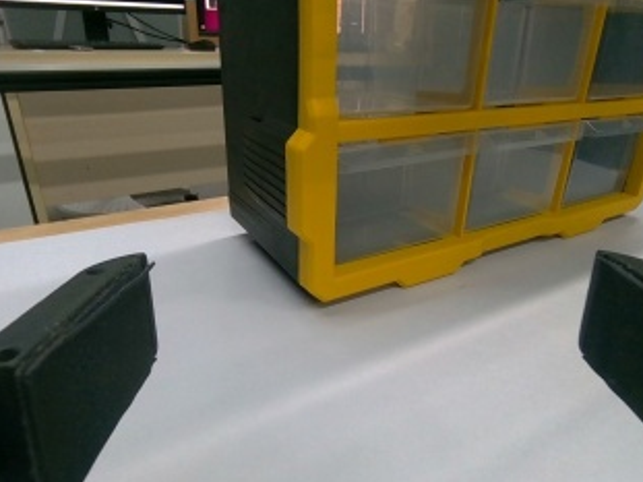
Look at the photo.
<question>depth of pixel (44, 272)
Round it. Answer in a sentence.</question>
<answer>Measured from the camera, pixel (44, 272) is 0.34 metres away.</answer>
<question>what's the gap in depth from pixel (38, 143) to pixel (211, 56)
Round it. Answer in a sentence.</question>
<answer>Taking pixel (38, 143) as the reference, pixel (211, 56) is farther away by 0.20 metres.</answer>
<question>what's the real distance the organizer at pixel (377, 149) to pixel (211, 56)
Round it. Answer in a sentence.</question>
<answer>The vector from the organizer at pixel (377, 149) to pixel (211, 56) has a length of 1.29 metres.</answer>
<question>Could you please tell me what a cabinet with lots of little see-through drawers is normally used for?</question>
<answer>Storing and sorting small parts</answer>
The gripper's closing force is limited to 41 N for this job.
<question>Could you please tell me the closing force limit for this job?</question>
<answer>The closing force is limited to 41 N.</answer>
<question>What is the distance between the camera and the organizer at pixel (377, 149)? Round it. Answer in a sentence.</question>
<answer>From where the picture was taken, the organizer at pixel (377, 149) is about 0.27 metres away.</answer>
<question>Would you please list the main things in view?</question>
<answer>Drawer cabinet, white work surface, gripper fingers, background desk, part of a monitor</answer>
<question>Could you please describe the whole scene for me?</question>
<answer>A yellow and black cabinet with clear drawers stands on a white surface, with two dark gripper fingers reaching in from the left and right edges. Behind it is another desk with part of a monitor on it.</answer>
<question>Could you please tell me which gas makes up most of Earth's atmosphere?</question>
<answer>Nitrogen</answer>
